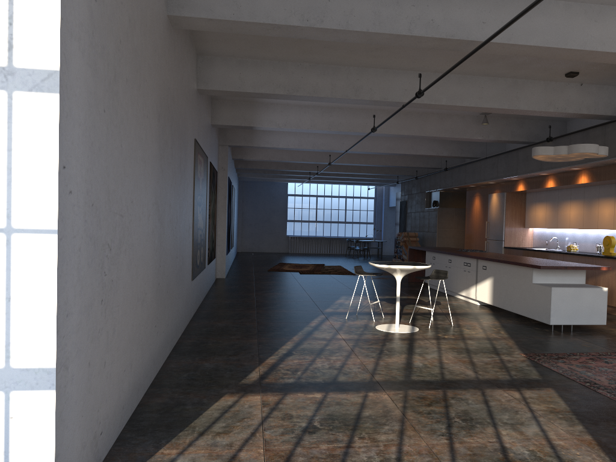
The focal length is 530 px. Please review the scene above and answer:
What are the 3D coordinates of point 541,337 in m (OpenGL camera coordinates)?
(2.93, -1.31, -7.39)

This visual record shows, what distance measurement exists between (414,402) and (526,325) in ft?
14.7

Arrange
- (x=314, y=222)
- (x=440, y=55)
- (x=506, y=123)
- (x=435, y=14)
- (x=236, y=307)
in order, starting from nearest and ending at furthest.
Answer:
(x=435, y=14)
(x=440, y=55)
(x=236, y=307)
(x=506, y=123)
(x=314, y=222)

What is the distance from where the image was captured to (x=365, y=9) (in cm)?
546

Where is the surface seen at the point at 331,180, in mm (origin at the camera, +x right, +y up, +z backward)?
(46, 2796, -23837)

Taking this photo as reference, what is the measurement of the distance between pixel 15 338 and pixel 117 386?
1.28 meters

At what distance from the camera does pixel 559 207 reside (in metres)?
12.2

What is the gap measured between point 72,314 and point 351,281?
11532 mm

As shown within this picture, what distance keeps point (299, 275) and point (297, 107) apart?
568cm

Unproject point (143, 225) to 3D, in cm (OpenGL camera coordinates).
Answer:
(-151, 14, -428)

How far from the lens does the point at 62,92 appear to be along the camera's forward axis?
94.7 inches

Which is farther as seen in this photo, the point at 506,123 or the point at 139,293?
the point at 506,123

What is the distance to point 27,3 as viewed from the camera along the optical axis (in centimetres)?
233

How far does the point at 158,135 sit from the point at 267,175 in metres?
18.7

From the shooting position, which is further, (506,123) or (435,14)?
(506,123)

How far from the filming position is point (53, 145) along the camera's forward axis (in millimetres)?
2366

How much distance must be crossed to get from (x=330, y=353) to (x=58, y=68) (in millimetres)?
4439

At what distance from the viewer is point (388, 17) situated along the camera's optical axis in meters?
5.50

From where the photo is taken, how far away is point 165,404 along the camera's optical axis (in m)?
4.26

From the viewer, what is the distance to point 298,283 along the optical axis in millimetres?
13383

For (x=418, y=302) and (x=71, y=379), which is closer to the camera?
(x=71, y=379)

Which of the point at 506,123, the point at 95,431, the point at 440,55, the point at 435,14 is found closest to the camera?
the point at 95,431

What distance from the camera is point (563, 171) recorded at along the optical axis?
10925 millimetres
